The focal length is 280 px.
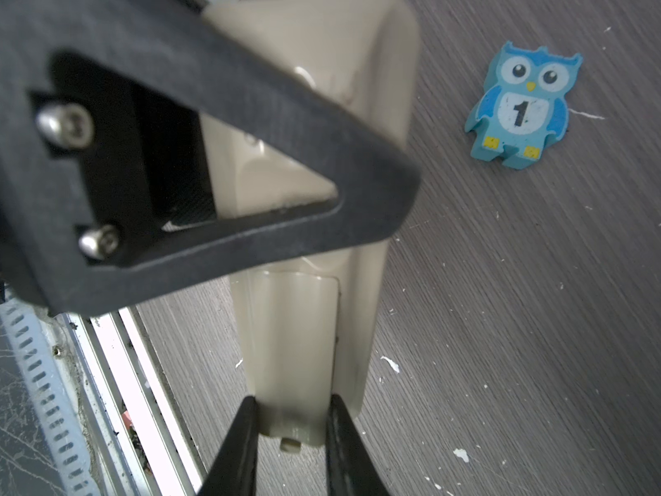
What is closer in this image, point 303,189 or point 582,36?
point 303,189

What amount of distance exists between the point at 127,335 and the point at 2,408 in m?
0.145

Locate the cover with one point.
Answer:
[290,335]

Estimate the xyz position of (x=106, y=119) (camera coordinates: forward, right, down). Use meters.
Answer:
(0.046, -0.041, -0.022)

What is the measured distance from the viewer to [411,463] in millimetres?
216

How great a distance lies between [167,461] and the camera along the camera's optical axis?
0.220 metres

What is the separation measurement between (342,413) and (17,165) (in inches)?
3.55

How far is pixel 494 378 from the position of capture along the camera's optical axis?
21.7 centimetres

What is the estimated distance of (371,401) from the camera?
219mm

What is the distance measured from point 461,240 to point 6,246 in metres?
0.237

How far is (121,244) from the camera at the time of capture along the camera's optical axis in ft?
0.180

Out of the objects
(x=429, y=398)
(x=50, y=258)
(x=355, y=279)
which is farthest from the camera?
(x=429, y=398)

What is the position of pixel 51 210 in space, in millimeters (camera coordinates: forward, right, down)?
(44, -51, -7)

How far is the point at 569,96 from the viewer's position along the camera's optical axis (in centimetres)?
22.3

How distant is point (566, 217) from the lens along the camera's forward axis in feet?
0.722

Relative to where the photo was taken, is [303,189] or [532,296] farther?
[532,296]

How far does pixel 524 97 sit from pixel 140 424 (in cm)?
37.8

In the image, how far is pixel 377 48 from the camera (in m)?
0.053
